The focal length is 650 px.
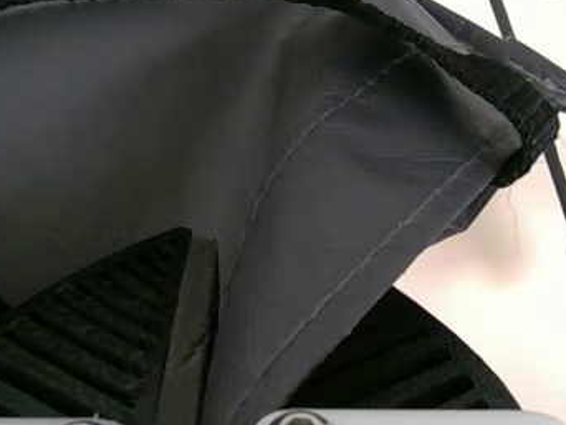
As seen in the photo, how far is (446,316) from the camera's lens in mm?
460

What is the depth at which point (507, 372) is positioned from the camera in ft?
1.54

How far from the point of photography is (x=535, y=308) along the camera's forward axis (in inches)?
19.73

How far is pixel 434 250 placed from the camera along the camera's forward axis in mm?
468

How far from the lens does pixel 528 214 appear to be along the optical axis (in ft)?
1.73
